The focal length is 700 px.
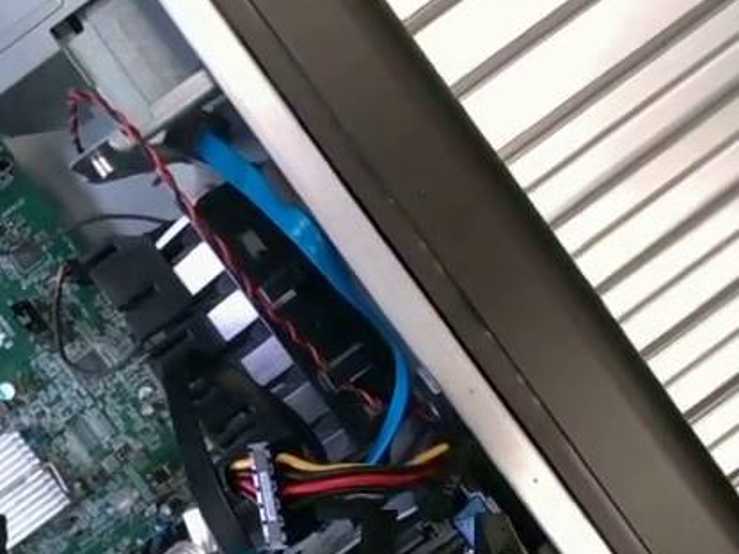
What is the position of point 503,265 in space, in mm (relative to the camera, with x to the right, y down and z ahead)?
(34, -3, 177)

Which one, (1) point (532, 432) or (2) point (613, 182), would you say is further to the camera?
(2) point (613, 182)

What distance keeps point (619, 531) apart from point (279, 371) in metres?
0.13

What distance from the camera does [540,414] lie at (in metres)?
0.18

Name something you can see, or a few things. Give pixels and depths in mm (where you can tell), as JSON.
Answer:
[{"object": "blue cable", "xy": [311, 240]}, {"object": "green motherboard", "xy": [11, 368], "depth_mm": 330}]

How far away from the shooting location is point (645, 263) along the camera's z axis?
0.35m

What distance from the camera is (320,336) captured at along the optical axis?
24.2 centimetres

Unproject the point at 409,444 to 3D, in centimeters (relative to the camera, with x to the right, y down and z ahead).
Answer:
(1.4, 6.0, 24.7)

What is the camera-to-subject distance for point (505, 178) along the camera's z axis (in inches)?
7.19

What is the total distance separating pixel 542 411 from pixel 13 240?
26.9cm

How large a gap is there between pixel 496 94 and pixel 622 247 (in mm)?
100

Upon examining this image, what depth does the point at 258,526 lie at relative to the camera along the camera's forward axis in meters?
0.16

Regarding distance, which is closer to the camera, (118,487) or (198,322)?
(198,322)

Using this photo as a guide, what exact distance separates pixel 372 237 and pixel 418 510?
0.250ft

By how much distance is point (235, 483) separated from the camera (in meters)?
0.16

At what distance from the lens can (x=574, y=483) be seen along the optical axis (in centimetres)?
17.5

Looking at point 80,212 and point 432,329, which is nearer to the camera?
point 432,329

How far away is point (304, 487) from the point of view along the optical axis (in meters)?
0.15
